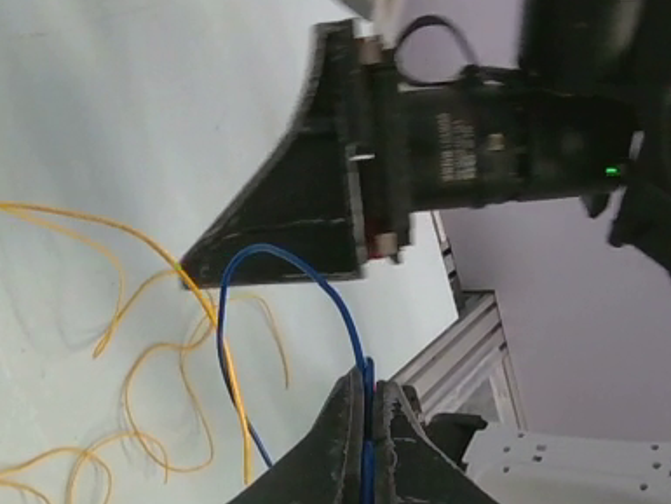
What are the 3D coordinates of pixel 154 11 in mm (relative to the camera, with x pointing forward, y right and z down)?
(543, -138, -183)

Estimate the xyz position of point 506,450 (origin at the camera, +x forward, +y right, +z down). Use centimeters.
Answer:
(53.7, 13.9, 16.2)

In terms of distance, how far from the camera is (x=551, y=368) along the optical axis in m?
0.88

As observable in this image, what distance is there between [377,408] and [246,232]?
183 mm

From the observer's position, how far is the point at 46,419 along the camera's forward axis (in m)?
0.46

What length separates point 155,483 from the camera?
0.51 metres

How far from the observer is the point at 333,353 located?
0.66 m

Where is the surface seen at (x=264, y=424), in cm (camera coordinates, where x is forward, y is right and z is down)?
(59.3, -6.2, 15.2)

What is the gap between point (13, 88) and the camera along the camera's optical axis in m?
0.46

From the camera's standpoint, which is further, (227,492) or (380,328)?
(380,328)

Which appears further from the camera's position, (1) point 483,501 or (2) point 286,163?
(2) point 286,163

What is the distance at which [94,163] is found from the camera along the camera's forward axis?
49.7 centimetres

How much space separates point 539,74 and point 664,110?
53 millimetres

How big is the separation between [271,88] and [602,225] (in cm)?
40.6

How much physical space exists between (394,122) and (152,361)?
31.5 centimetres

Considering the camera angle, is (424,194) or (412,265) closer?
(424,194)

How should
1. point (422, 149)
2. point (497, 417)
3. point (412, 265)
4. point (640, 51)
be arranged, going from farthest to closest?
point (497, 417) → point (412, 265) → point (422, 149) → point (640, 51)

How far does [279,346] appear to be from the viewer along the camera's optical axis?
24.06 inches

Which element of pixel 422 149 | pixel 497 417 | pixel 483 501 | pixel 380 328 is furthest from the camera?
pixel 497 417

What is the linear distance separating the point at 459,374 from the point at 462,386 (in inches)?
0.64

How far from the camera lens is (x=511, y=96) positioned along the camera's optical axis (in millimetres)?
301

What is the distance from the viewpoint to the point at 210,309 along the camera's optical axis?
548 millimetres

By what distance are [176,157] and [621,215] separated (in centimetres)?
36.3
